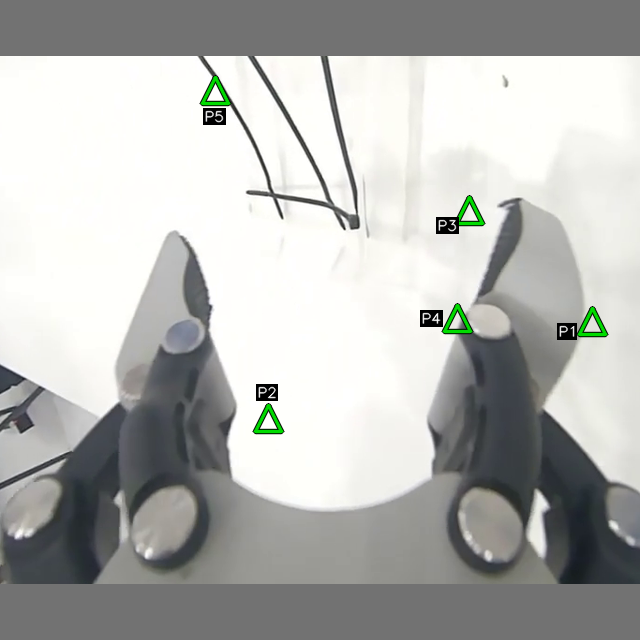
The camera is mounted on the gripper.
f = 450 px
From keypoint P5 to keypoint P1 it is 19.8 cm.
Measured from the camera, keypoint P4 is 18.9 cm away.
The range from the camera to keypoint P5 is 19.6 cm.
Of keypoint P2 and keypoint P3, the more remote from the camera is keypoint P2.
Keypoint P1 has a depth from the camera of 15.9 cm.
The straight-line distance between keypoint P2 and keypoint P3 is 19.4 cm.
